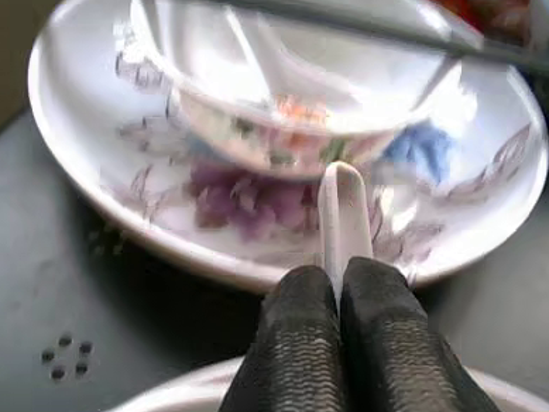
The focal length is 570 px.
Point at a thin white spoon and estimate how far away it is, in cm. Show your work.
Position in the image: (343, 205)
Edges: (321, 233), (369, 229)
Apparent size = sqrt((369 - 321)^2 + (233 - 229)^2) = 48 px
Actual size: about 1.1 cm
Depth = focal length * actual size / apparent size = 570 * 1.1 / 48 = 13.1 cm
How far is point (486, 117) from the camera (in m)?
0.260
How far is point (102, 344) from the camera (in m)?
0.184
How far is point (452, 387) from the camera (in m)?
0.062
